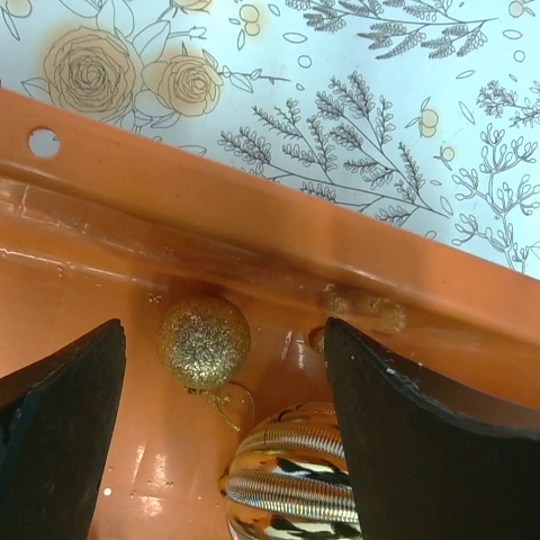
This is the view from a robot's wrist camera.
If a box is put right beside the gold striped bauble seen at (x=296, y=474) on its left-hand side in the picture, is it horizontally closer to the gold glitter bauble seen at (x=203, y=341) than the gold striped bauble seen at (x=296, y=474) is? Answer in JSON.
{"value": "yes"}
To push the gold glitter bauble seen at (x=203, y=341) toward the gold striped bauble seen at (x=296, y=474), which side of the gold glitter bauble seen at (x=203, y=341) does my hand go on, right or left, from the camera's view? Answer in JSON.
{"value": "left"}
